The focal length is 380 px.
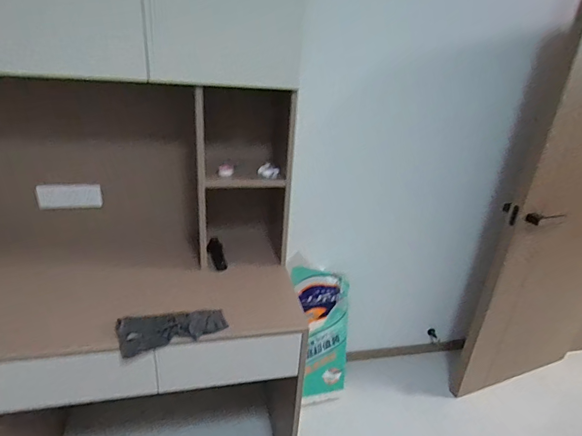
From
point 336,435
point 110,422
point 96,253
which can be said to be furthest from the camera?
point 336,435

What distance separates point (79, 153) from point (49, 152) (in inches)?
3.39

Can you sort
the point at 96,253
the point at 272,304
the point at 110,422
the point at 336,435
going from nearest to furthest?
the point at 272,304
the point at 96,253
the point at 110,422
the point at 336,435

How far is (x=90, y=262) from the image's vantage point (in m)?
1.349

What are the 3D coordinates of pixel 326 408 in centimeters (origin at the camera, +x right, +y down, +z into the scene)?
(16.1, 85.8, 170.8)

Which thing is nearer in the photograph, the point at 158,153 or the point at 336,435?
the point at 158,153

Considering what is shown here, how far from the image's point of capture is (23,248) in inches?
49.28

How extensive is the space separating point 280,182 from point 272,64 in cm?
36.6

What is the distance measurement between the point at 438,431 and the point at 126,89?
6.118ft

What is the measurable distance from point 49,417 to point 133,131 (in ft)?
3.514

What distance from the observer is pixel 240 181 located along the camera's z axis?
118.0 centimetres

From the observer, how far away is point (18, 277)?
1241 millimetres

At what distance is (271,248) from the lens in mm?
1368

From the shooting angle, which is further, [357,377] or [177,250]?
[357,377]

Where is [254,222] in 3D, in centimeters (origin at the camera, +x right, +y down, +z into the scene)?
(-13.1, 1.7, 134.6)

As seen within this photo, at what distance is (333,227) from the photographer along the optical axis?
221.5cm

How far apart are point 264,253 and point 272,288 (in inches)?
6.74

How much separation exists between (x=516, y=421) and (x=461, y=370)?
0.327 m

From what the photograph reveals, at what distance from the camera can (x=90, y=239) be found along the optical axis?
4.414 feet

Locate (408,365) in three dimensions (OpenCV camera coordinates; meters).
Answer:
(0.564, 0.709, 1.824)

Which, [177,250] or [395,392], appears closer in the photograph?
[177,250]

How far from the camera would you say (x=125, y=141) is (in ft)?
4.359

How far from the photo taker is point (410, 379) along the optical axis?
1784 millimetres
